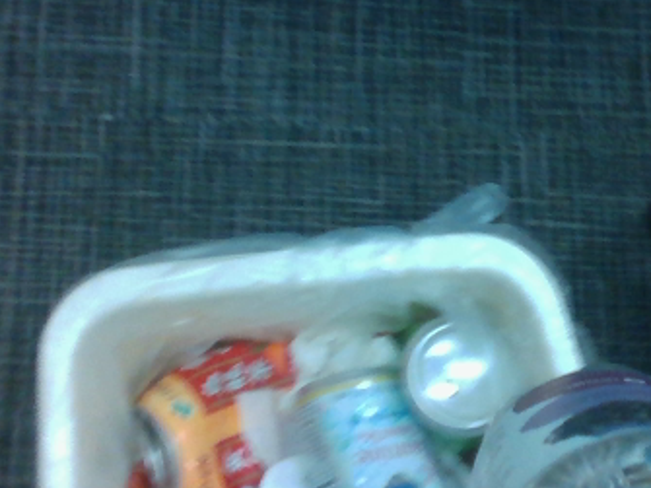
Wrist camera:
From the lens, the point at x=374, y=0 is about 84.8 cm away.
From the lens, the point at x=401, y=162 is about 82.6 cm away.
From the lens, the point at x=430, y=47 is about 84.2 cm away.
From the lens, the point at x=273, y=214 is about 81.7 cm away.
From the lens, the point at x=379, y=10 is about 84.6 cm away.
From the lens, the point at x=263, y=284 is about 62.4 cm away.
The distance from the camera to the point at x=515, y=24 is 84.7 cm.
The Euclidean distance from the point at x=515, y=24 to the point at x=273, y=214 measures 22.6 cm.
